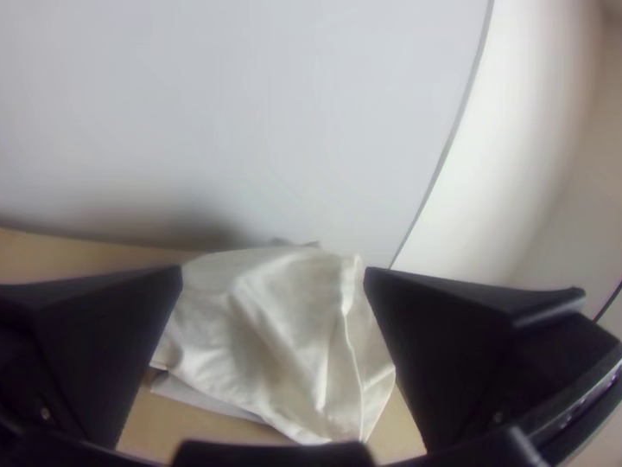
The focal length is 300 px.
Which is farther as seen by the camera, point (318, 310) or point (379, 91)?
point (379, 91)

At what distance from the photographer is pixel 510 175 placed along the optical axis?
0.838 meters

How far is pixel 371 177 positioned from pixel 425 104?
0.210m

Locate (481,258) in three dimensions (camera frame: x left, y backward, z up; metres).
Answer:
(-0.707, -1.081, -0.120)

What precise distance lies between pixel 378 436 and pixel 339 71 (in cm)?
57.9

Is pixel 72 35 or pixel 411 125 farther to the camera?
pixel 411 125

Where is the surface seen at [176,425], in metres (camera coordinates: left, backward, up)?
(0.133, -0.245, -0.213)

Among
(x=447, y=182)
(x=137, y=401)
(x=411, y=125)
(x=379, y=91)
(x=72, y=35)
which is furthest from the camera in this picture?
(x=447, y=182)

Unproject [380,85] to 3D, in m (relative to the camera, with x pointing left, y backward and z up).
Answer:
(-0.145, -0.524, 0.287)

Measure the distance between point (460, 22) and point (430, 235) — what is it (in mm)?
602

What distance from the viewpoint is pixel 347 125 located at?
559 mm

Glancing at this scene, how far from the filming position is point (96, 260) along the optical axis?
0.378 metres

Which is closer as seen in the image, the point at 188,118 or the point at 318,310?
the point at 318,310

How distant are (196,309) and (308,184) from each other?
1.323ft

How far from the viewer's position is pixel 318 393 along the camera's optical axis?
0.710 ft

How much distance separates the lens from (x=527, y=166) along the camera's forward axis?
0.848 metres

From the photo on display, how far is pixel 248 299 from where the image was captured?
0.260 m

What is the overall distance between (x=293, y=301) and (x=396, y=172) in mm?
496

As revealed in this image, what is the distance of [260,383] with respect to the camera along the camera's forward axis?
0.244 metres

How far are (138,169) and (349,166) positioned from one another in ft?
1.404

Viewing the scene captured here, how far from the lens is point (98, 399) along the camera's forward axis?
51 millimetres

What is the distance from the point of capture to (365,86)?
0.518m

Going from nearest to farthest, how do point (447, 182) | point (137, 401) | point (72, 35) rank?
point (137, 401)
point (72, 35)
point (447, 182)
